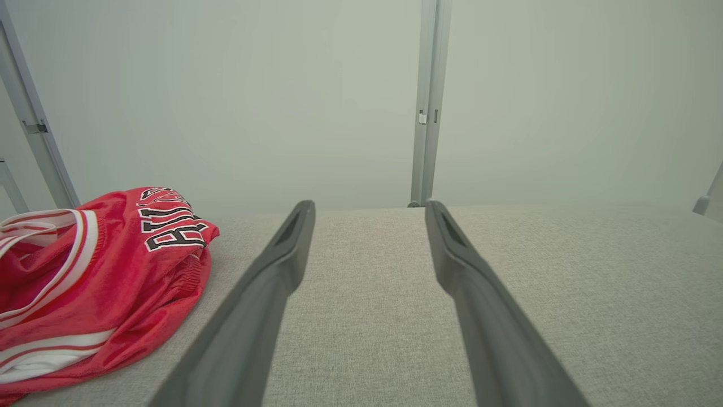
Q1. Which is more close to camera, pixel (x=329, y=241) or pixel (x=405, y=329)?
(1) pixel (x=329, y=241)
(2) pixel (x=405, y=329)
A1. 2

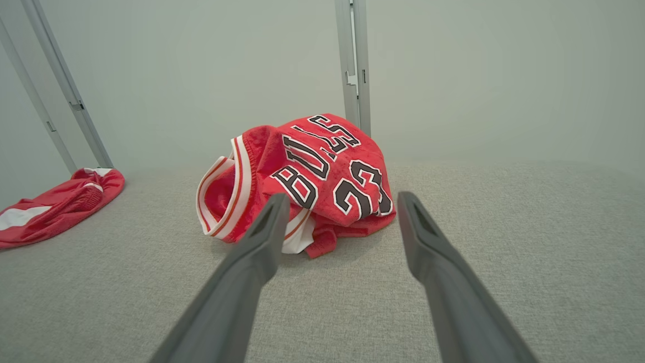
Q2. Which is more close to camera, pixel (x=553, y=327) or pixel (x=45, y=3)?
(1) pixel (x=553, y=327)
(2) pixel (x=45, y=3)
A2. 1

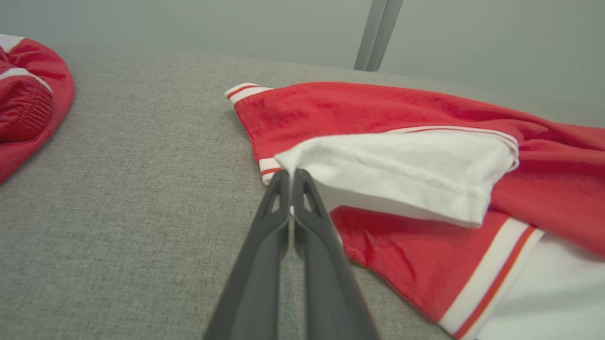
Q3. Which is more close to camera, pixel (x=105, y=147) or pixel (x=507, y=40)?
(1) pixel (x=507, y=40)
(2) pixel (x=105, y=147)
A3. 2

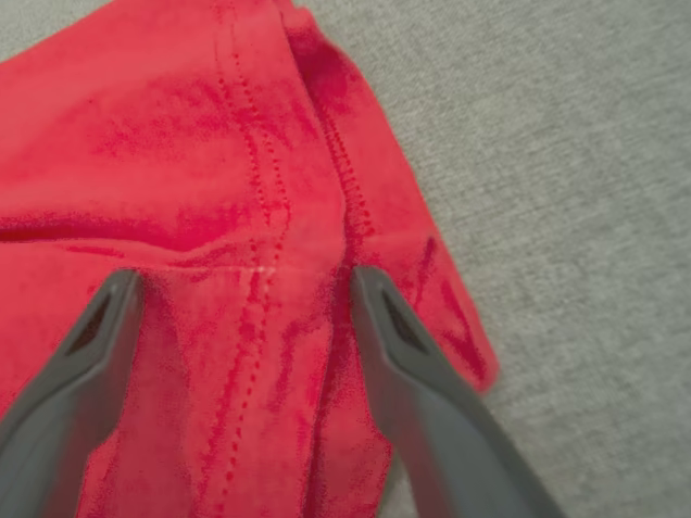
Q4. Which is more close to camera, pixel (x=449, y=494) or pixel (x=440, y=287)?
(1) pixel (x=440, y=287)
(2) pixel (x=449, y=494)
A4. 2

